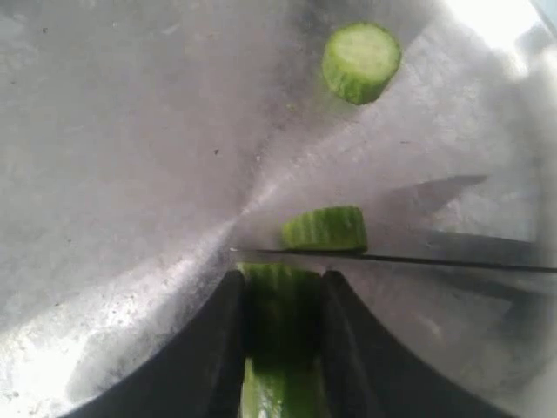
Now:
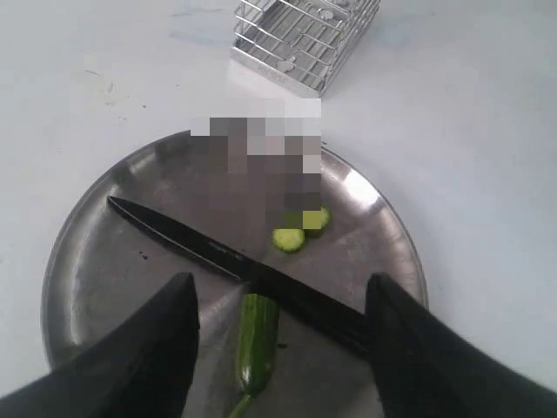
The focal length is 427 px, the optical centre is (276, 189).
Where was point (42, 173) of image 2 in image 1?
out of view
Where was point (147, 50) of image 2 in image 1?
out of view
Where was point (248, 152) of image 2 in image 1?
out of view
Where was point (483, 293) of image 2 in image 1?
out of view
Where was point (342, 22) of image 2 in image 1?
out of view
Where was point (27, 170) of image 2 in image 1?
out of view
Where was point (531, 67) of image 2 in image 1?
out of view
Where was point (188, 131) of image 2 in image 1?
out of view
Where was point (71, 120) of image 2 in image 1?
out of view
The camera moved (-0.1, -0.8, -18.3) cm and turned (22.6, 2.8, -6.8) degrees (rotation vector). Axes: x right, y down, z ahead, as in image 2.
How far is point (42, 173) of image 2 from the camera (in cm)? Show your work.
Match in image 1: out of view, so can't triangulate
Depth: about 33.3 cm
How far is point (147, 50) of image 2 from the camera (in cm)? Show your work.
Match in image 1: out of view, so can't triangulate
Depth: about 43.5 cm
